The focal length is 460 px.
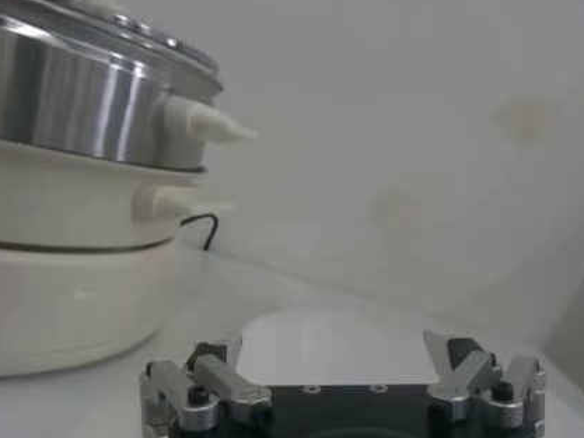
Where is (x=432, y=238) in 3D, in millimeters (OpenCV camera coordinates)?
(212, 30, 689)

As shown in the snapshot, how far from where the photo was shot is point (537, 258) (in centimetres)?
67.7

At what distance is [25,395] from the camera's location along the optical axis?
286 millimetres

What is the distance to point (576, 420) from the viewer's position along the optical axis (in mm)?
411

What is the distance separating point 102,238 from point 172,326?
16.2cm

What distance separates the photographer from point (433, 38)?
0.659 m

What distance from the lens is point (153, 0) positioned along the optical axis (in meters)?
0.725

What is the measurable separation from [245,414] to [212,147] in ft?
1.952

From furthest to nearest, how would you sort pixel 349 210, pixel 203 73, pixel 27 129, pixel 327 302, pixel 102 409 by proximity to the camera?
pixel 349 210
pixel 327 302
pixel 203 73
pixel 102 409
pixel 27 129

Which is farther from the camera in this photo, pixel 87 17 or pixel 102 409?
pixel 102 409

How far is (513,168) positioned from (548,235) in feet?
0.379

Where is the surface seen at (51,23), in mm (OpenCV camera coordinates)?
(-125, -102, 248)

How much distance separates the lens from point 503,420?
0.147 m

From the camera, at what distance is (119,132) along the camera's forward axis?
28.4cm

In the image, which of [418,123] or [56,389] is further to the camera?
[418,123]

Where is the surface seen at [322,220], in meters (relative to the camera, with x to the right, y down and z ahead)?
(0.047, 0.003, 0.703)

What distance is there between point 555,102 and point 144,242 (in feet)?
1.990

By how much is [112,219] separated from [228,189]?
0.419m

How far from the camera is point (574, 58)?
0.640m

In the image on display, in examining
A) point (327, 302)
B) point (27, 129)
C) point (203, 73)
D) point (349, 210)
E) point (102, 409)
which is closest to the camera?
point (27, 129)

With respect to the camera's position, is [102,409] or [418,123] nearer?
[102,409]

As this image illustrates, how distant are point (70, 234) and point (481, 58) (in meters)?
0.599

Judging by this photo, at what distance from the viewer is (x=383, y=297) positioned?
0.707 meters
